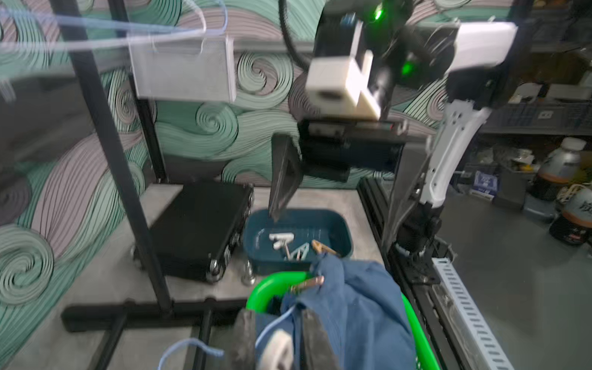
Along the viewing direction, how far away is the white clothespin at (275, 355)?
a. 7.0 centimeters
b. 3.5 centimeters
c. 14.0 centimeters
a.

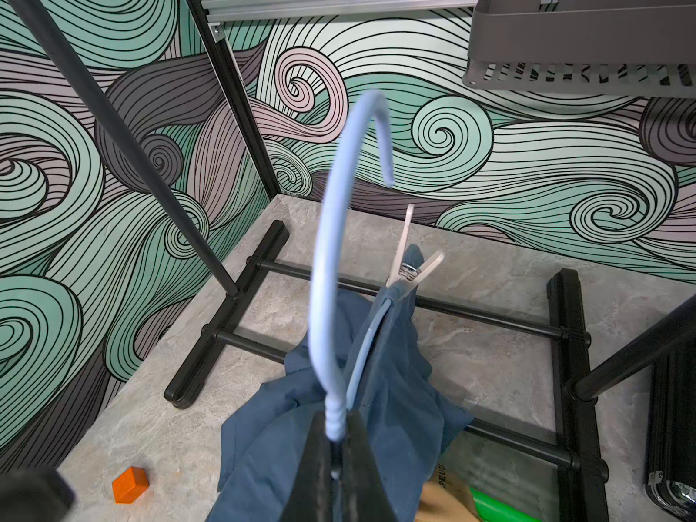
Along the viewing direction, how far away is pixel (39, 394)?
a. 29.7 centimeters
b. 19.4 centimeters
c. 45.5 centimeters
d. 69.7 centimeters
c.

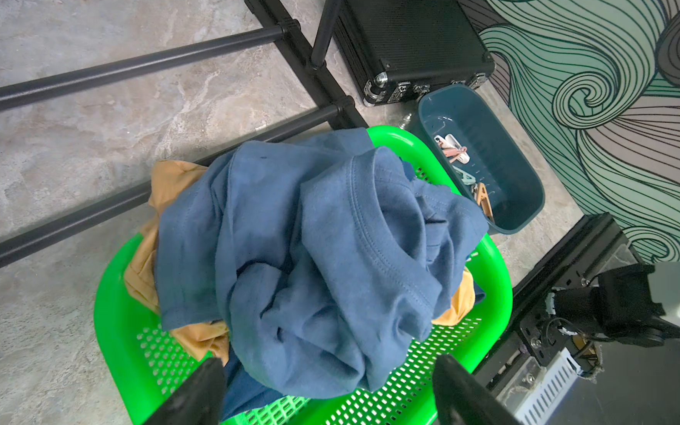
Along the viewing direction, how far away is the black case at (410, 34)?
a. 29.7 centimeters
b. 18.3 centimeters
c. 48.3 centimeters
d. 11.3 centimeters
c.

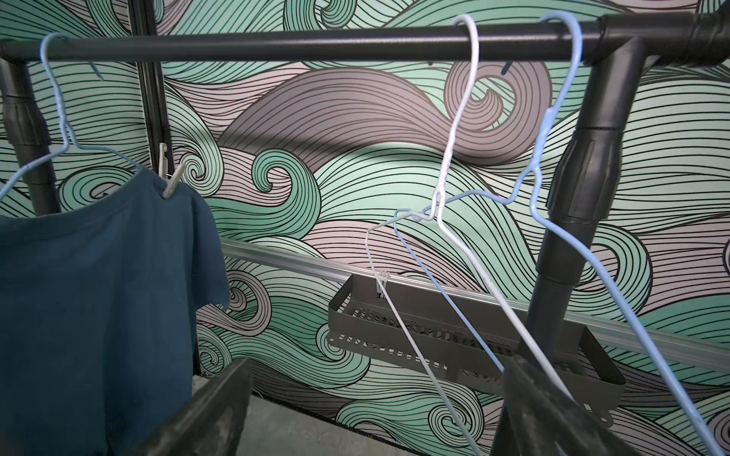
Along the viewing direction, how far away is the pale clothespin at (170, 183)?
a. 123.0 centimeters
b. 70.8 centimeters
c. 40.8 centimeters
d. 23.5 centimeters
c.

